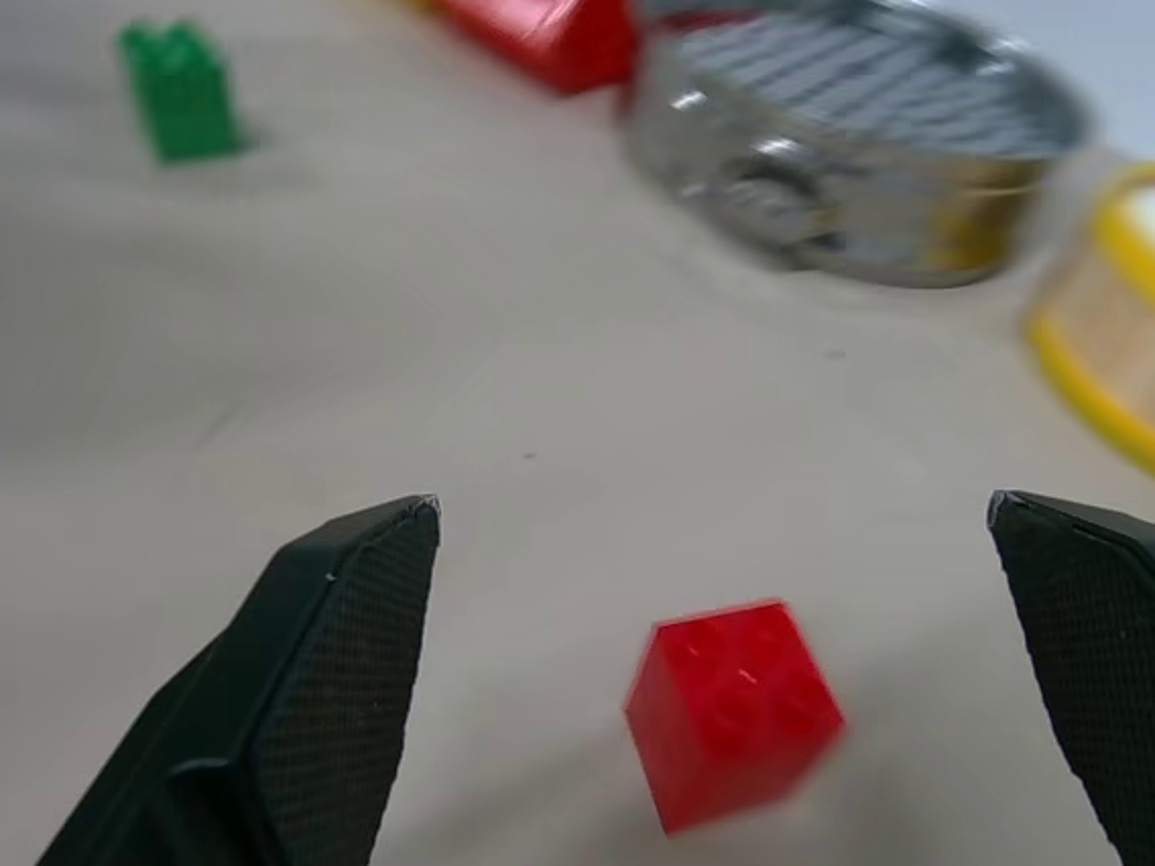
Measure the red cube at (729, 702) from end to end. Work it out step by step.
Actual span ≈ 4.0 cm
Edge pixels: (700, 614), (763, 803)
Span in the image = √((763 - 700)² + (803 - 614)²) = 199 px
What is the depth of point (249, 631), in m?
0.065
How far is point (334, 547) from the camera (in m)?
0.075
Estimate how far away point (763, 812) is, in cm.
16.1
